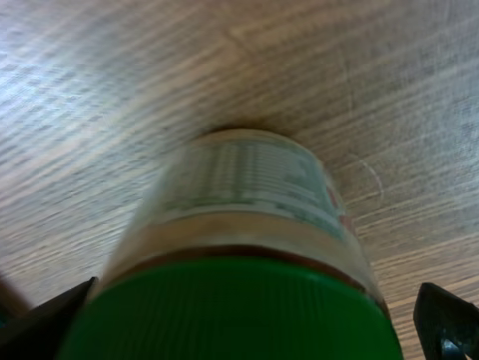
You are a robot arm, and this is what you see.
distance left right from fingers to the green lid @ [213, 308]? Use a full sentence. The left/right displacement of the green lid @ [213, 308] relative to the tool tip is 6 millimetres left.
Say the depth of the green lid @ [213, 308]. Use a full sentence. From the lens, the green lid @ [213, 308] is about 47 millimetres away.
